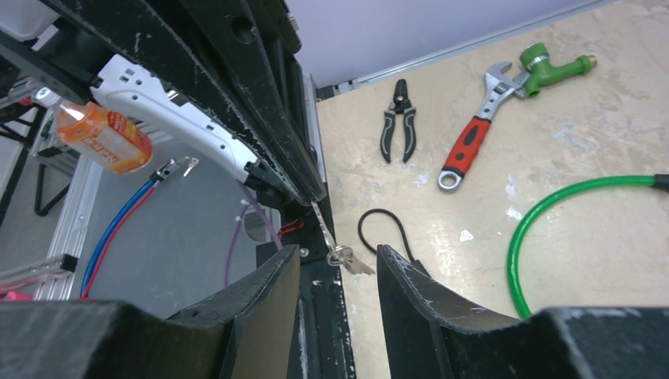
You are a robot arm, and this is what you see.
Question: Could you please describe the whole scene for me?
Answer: Two dark gripper fingers reach in from the bottom of the view, near a thin metal piece extending from a black mechanical arm. On the pale, worn surface to the right are a pair of pruning shears, an adjustable wrench, a green nozzle-like fitting, a green hose and a black cord. To the left, a bottle with orange contents and some red and blue tubing or cables can be seen near a grey surface.

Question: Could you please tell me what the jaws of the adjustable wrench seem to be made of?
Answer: They seem to be made of metal.

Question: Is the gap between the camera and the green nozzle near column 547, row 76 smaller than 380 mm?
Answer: no

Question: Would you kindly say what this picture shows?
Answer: It shows a workspace seen from a gripper, with hand tools and a green hose on a pale surface beside a black and white mechanical arm.

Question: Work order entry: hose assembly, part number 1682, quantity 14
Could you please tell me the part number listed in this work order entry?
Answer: The part number listed is 1682.

